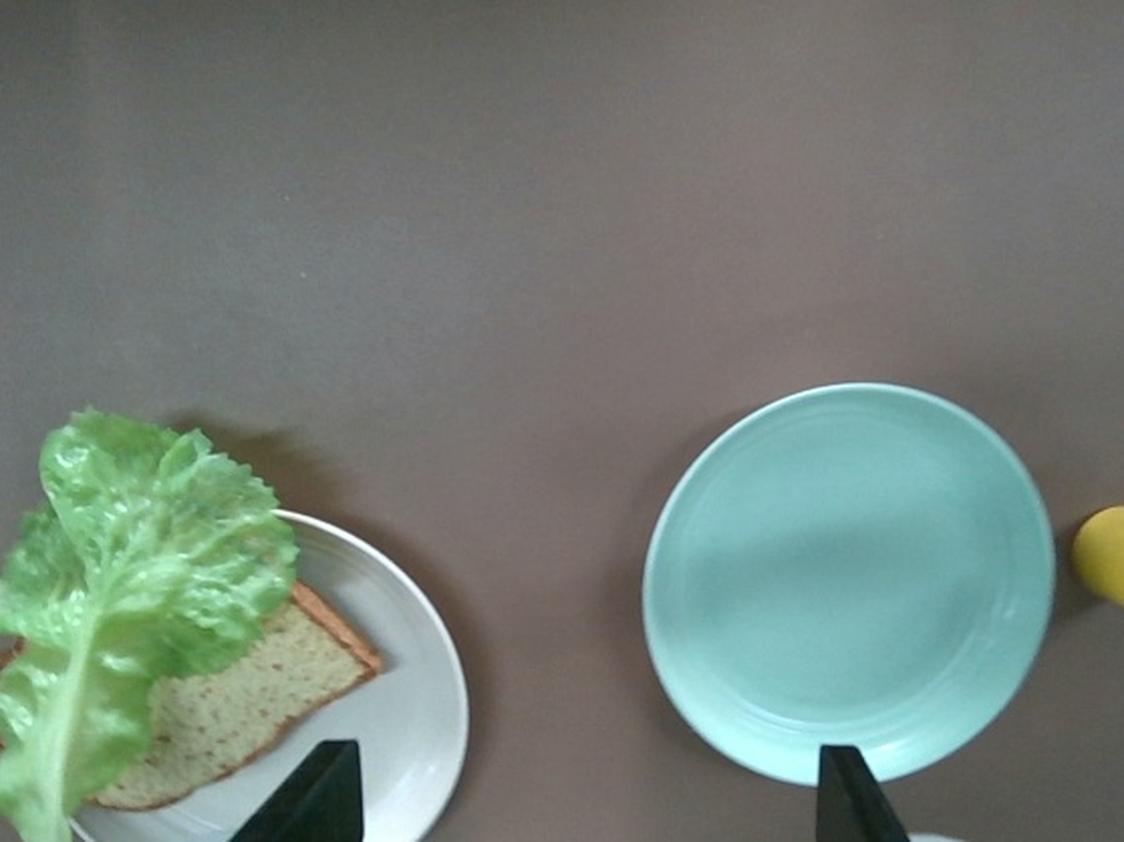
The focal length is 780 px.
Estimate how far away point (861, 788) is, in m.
0.13
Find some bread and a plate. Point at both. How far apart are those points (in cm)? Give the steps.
Bread: pixel (216, 722), depth ~ 35.4 cm
Plate: pixel (853, 560), depth ~ 38.8 cm
Gap across the image ~ 30.8 cm
Depth gap = 38.8 - 35.4 = 3.4 cm
Total distance = sqrt(gap across the image**2 + depth gap**2) = sqrt(30.8**2 + 3.4**2) = 31.0 cm
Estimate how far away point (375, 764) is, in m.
0.39
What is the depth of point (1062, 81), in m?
0.36
